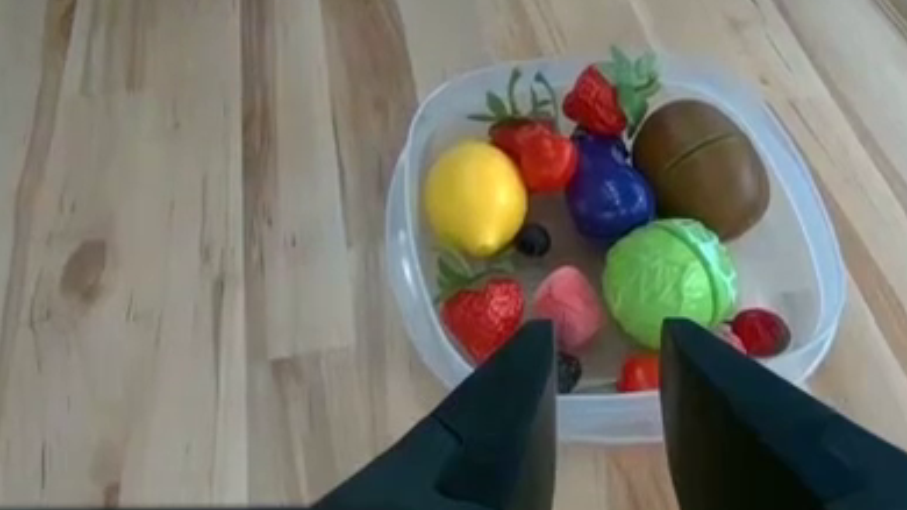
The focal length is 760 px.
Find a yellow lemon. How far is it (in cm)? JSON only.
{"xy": [473, 185], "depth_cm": 30.7}
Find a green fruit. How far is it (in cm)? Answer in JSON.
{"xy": [668, 266], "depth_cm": 29.0}
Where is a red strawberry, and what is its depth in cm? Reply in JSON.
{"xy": [591, 103], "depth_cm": 33.0}
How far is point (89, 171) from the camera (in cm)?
34.9
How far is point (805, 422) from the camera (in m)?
0.073
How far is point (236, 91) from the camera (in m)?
0.386
